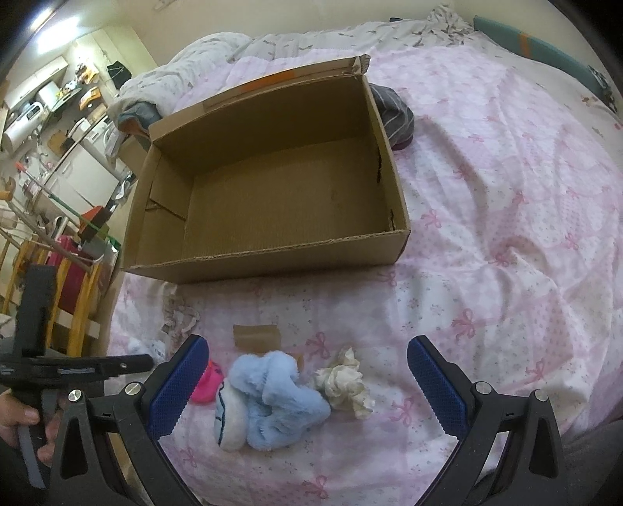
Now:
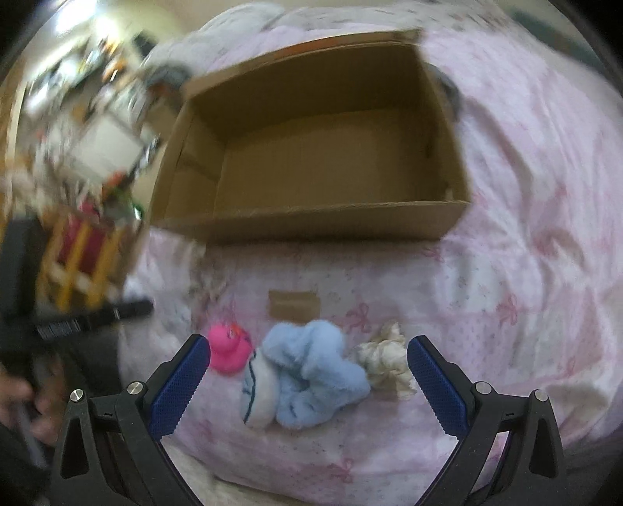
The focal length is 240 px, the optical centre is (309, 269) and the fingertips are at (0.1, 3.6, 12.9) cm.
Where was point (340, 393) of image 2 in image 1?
[298, 415]
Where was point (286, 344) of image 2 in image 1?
[248, 374]
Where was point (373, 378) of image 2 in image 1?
[332, 400]
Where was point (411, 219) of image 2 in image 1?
[360, 250]
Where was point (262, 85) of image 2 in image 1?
[222, 125]
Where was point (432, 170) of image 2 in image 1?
[382, 198]
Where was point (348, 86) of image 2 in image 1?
[302, 122]
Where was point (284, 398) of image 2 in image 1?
[252, 423]
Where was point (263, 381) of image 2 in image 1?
[232, 408]
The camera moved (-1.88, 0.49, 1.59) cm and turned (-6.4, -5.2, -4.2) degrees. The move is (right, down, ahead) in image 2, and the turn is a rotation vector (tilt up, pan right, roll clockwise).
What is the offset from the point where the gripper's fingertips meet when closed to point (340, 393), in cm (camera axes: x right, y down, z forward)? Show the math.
In image 1: (298, 415)
Lens distortion: too large to triangulate
Depth ≈ 12.4 cm
Right of the camera ≈ 1.8 cm
Down from the camera ≈ 7.1 cm
Offset = (right, down, depth) - fingertips = (1.8, 7.1, 12.4) - (0.1, 3.6, 12.9) = (1.7, 3.5, -0.5) cm
Between the fingers? no
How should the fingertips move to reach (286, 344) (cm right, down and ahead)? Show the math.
In image 1: (248, 374)
Lens distortion: too large to triangulate
Depth ≈ 15.1 cm
Right of the camera ≈ -1.5 cm
Down from the camera ≈ 4.9 cm
Offset = (right, down, depth) - fingertips = (-1.5, 4.9, 15.1) - (0.1, 3.6, 12.9) = (-1.6, 1.3, 2.2) cm
Between the fingers? no
